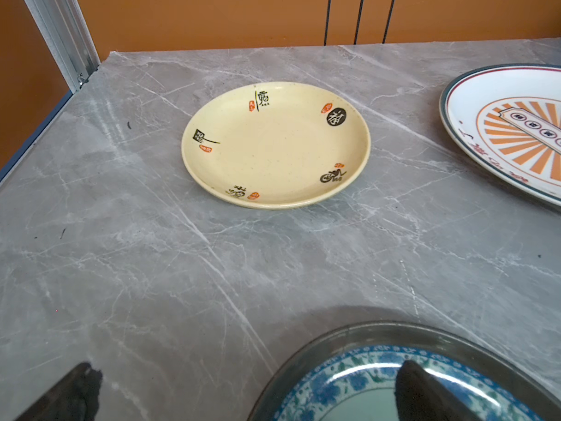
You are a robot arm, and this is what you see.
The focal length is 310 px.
Increasing the gripper's distance from the teal patterned plate at x=342, y=420 requires a lateral move to the left.
Against the teal patterned plate at x=342, y=420, in depth from the camera, the yellow plate at x=275, y=144 is farther.
To avoid the yellow plate at x=275, y=144, the gripper should sidestep left.
The yellow plate at x=275, y=144 is the target; the vertical direction the teal patterned plate at x=342, y=420 needs to travel in the image is up.
